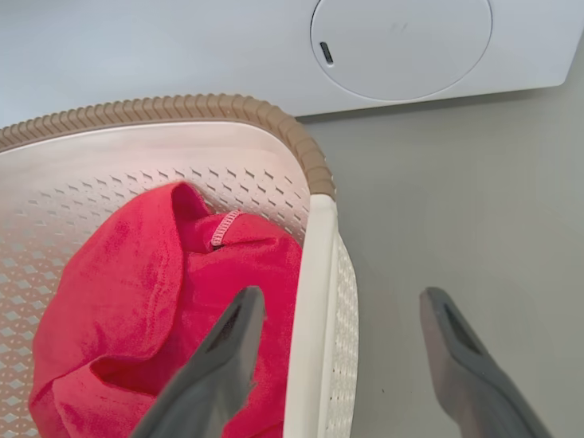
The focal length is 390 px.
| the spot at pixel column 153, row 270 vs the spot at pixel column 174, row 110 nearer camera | the spot at pixel column 174, row 110 |
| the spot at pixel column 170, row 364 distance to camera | 0.221 m |
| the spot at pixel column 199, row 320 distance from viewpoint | 0.229 m |
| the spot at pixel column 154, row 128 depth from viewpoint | 0.203 m |
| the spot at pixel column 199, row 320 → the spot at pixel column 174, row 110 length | 0.115 m |
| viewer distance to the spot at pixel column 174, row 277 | 0.233 m |
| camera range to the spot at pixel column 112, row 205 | 0.274 m |
